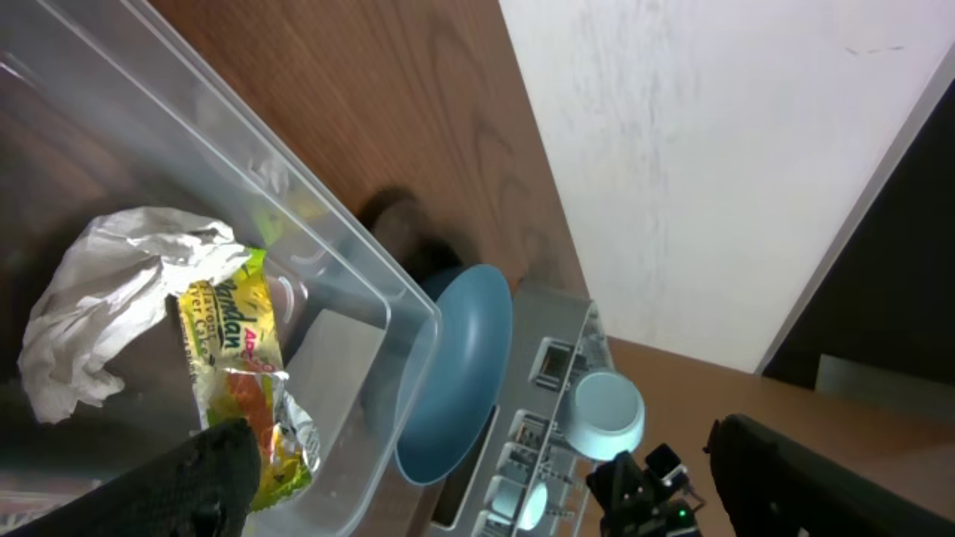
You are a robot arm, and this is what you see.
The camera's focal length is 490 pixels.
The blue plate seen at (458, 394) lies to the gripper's left.
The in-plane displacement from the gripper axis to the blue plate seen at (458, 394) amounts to 2 centimeters left and 27 centimeters down.
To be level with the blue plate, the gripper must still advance 33 centimeters.
